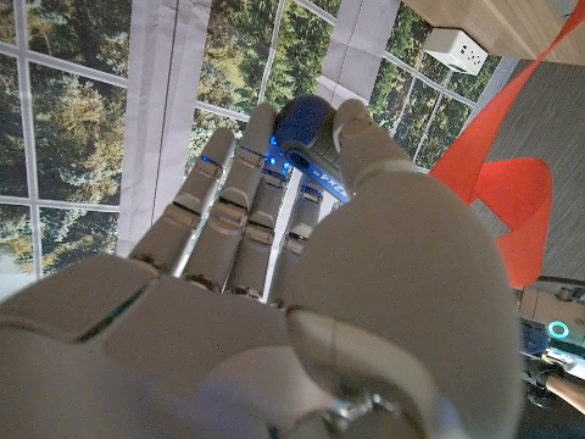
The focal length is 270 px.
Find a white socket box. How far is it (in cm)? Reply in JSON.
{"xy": [458, 49], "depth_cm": 59.3}
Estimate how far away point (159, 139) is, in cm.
46.4
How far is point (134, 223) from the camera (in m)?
0.52
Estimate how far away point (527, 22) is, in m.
0.45
